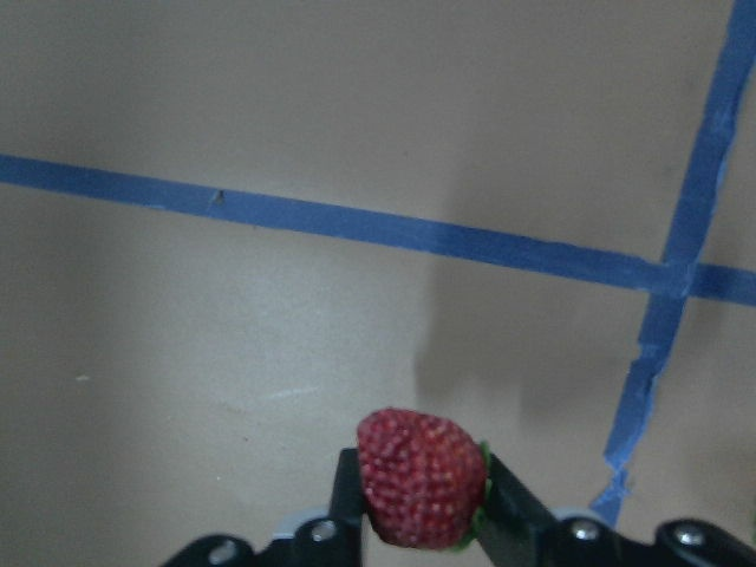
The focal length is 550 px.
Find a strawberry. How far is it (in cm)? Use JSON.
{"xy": [423, 473], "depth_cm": 12.8}
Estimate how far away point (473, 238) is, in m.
0.161
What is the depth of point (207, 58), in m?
0.163
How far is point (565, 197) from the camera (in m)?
0.154
